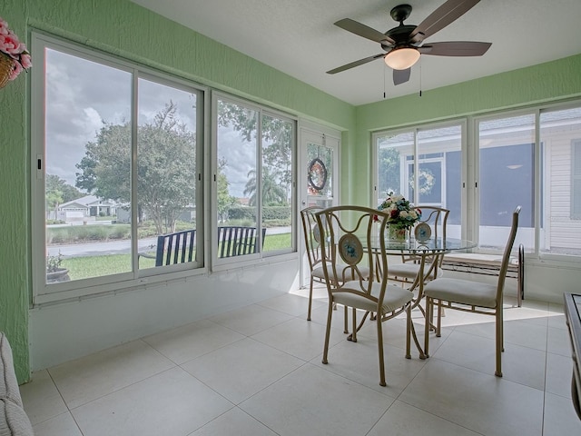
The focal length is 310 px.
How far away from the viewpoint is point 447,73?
355 cm

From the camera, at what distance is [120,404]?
1646mm

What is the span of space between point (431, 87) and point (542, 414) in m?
3.69

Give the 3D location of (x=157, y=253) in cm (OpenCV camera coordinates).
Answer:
(-117, 31, 269)

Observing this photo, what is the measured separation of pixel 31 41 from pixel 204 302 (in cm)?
232

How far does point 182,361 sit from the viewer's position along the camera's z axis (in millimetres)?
2104

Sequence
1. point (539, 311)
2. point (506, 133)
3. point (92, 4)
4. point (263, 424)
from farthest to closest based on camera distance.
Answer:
1. point (506, 133)
2. point (539, 311)
3. point (92, 4)
4. point (263, 424)

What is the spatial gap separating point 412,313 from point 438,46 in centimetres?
236

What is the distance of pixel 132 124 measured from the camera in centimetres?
244

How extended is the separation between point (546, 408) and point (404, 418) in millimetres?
761

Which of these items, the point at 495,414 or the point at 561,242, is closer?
the point at 495,414

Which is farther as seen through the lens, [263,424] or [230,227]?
[230,227]

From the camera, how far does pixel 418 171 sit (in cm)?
438

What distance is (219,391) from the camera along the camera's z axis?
1.77 metres

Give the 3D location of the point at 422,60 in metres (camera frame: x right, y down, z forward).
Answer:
(1.40, -1.67, 3.25)

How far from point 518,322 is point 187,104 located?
3654 millimetres

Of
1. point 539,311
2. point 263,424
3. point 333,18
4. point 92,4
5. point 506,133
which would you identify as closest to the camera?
point 263,424

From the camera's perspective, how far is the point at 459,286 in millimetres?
2164

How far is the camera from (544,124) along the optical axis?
353 cm

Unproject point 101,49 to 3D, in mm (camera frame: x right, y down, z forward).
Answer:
(-1386, -1233, 2246)

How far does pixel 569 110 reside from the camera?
3396mm

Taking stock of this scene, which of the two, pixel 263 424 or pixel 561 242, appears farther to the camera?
pixel 561 242

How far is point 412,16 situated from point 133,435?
10.9 ft
